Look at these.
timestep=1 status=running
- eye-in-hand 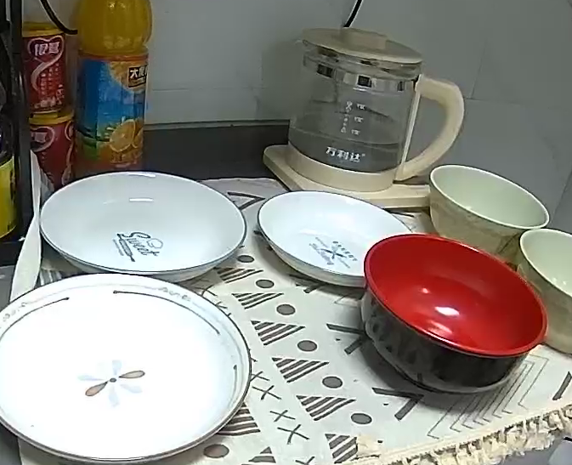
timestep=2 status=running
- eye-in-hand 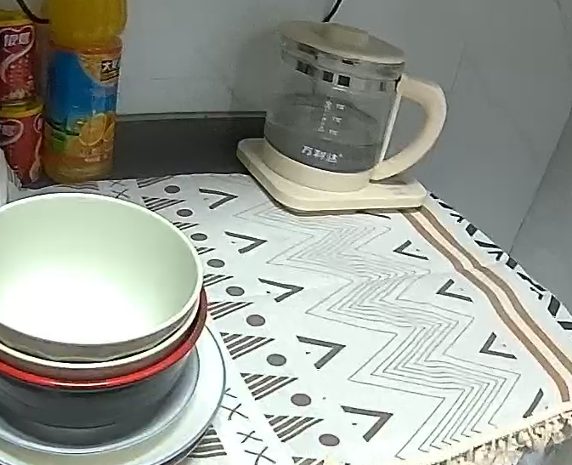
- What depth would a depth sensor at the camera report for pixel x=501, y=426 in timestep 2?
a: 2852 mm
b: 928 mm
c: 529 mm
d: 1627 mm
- c
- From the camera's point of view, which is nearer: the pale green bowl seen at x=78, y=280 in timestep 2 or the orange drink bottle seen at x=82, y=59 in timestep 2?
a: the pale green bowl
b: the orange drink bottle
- a
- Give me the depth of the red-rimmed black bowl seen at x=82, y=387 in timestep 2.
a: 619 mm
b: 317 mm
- b
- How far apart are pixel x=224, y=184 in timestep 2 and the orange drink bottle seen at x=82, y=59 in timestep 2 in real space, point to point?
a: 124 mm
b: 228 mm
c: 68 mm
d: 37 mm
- b
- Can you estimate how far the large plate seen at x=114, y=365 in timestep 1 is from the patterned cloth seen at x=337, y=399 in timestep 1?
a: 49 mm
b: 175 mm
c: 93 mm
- b
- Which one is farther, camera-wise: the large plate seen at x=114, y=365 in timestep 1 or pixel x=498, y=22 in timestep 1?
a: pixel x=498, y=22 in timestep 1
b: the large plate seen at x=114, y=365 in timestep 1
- a
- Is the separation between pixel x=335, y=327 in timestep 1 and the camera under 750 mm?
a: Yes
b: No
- a
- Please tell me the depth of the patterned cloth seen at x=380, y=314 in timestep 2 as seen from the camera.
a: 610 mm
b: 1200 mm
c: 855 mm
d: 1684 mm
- a
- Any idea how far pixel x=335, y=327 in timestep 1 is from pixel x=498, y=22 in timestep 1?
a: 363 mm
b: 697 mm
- b
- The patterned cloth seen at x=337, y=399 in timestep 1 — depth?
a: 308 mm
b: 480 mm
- b
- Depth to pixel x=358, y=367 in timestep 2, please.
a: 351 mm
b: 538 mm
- b
